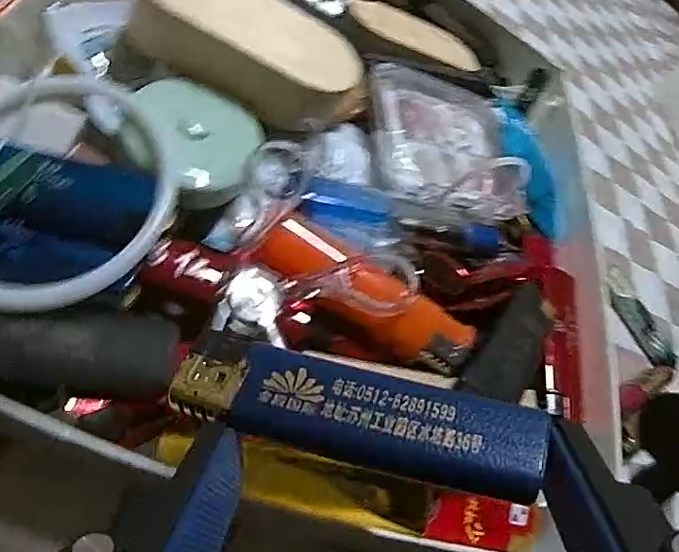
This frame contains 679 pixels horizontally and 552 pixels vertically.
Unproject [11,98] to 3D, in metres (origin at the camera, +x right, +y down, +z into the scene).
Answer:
(-0.106, -0.057, 0.160)

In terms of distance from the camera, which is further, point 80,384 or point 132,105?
point 132,105

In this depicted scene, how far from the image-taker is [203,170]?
0.580 ft

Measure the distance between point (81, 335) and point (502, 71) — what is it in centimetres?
31.4

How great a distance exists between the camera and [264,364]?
12.4 cm

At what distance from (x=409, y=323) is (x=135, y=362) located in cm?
8.8

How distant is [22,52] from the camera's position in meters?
0.172

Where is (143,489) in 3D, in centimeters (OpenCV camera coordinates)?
(-6.0, 6.4, 16.1)

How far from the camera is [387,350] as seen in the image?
0.190 m

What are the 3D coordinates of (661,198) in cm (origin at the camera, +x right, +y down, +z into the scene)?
(28.5, -7.1, 45.7)

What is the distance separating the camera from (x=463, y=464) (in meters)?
0.104

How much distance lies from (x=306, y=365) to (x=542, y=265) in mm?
173

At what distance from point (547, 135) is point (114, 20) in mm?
256

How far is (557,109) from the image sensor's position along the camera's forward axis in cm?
34.0

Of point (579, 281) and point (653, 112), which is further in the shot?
point (653, 112)

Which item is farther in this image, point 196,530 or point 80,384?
point 80,384

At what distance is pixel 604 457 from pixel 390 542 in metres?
0.107

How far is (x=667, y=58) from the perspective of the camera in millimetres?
704

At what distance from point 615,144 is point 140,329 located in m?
0.446

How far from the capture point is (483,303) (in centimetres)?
22.6

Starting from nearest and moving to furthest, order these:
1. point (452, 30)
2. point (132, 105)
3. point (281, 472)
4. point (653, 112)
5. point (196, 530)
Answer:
1. point (196, 530)
2. point (281, 472)
3. point (132, 105)
4. point (452, 30)
5. point (653, 112)

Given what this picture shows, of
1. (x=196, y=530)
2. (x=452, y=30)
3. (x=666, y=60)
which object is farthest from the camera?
(x=666, y=60)

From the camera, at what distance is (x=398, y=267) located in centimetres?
19.4
